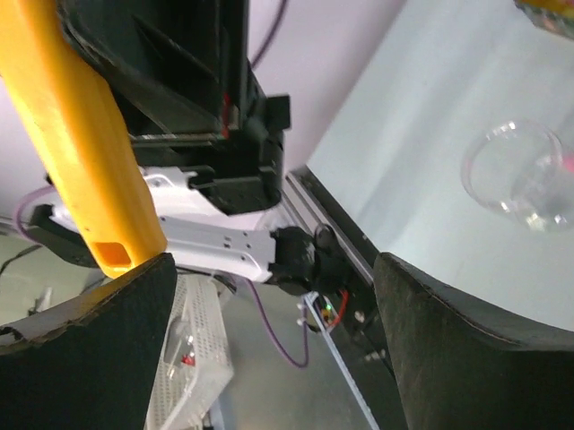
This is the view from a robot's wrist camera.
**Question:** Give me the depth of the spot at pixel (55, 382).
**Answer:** 71 mm

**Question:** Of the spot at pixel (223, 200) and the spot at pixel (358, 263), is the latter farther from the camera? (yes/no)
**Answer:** yes

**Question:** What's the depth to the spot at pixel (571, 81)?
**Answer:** 425 mm

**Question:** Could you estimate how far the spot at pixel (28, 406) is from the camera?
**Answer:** 64 mm

